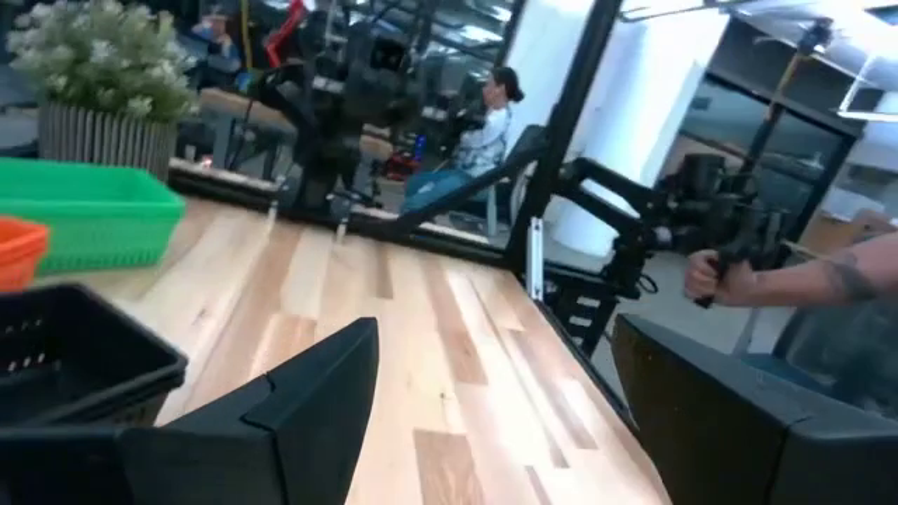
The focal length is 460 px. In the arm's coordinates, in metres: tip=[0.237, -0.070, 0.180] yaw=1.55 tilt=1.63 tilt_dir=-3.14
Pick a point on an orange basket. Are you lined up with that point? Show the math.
Orange basket: pixel (23, 236)
Where the gripper would land if lowered straight down: below the picture
Gap right in the picture ≈ -0.287 m
Gap up in the picture ≈ 0.205 m
Picture right, in the arm's axes = (cos(yaw), sin(yaw)) = (cos(1.55), sin(1.55)) = (0.021, 1.000)
Picture up, in the arm's axes = (-sin(yaw), cos(yaw)) = (-1.000, 0.021)
Move = gap right × picture right + gap up × picture up = -0.287 × (0.021, 1.000) + 0.205 × (-1.000, 0.021) = (-0.211, -0.283) m
New position = tip + move = (0.237, -0.070) + (-0.211, -0.283) = (0.026, -0.353) m
Distance to move = √((-0.211)² + (-0.283)²) = 0.353 m
Lined up (within 0.02 m)? 0.353 ≥ 0.02, so no
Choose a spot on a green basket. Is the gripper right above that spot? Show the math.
Green basket: pixel (110, 211)
Where the gripper would land if lowered straight down: below the picture
Gap right in the picture ≈ -0.295 m
Gap up in the picture ≈ 0.298 m
Picture right, in the arm's axes = (cos(yaw), sin(yaw)) = (cos(1.55), sin(1.55)) = (0.021, 1.000)
Picture up, in the arm's axes = (-sin(yaw), cos(yaw)) = (-1.000, 0.021)
Move = gap right × picture right + gap up × picture up = -0.295 × (0.021, 1.000) + 0.298 × (-1.000, 0.021) = (-0.304, -0.289) m
New position = tip + move = (0.237, -0.070) + (-0.304, -0.289) = (-0.067, -0.359) m
Distance to move = √((-0.304)² + (-0.289)²) = 0.419 m
Lined up (within 0.02 m)? 0.419 ≥ 0.02, so no
